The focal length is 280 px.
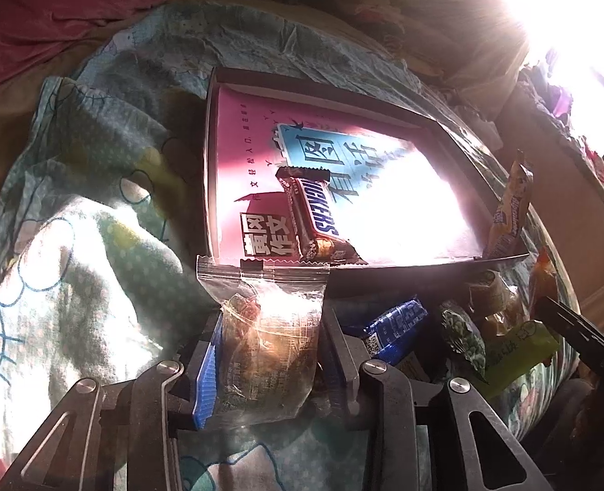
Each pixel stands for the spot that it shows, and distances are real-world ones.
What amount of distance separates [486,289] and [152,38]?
1.793 ft

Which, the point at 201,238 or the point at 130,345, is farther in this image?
the point at 201,238

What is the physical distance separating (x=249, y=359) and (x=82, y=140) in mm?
181

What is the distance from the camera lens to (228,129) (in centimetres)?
21.5

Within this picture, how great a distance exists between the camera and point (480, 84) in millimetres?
1292

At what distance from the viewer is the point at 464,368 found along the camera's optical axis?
0.423 ft

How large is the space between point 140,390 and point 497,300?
0.21m

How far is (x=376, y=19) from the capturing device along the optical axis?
1190 millimetres

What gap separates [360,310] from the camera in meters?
0.15

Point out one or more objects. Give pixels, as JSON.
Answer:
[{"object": "tray", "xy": [209, 155]}]

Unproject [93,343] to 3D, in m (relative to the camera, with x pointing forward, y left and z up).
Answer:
(0.087, 0.084, -0.041)

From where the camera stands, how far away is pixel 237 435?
3.96 inches

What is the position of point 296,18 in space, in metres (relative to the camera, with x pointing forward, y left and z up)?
(0.804, -0.001, 0.839)

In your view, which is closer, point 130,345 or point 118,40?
point 130,345

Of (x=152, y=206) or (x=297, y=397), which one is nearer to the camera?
(x=297, y=397)

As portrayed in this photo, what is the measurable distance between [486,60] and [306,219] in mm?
1918

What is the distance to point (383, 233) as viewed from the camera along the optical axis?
0.21 meters

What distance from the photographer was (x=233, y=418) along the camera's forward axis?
9.4 centimetres
